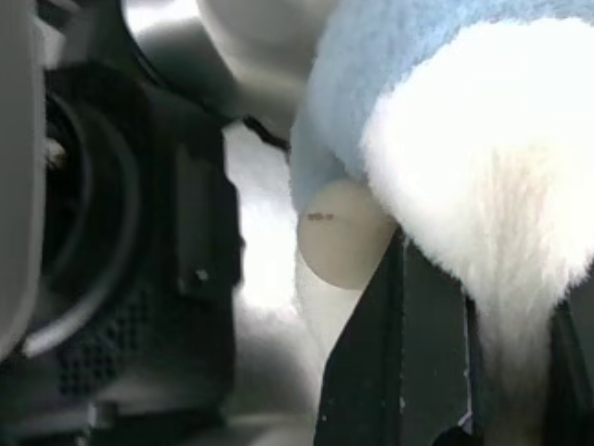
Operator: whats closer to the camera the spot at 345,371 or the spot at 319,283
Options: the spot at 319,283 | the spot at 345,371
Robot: the spot at 345,371
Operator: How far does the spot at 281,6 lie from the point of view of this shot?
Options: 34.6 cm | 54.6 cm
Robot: 34.6 cm
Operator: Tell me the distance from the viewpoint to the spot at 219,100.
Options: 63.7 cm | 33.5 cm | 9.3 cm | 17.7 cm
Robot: 33.5 cm
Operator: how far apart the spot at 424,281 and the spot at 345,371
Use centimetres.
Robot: 1.2 cm.
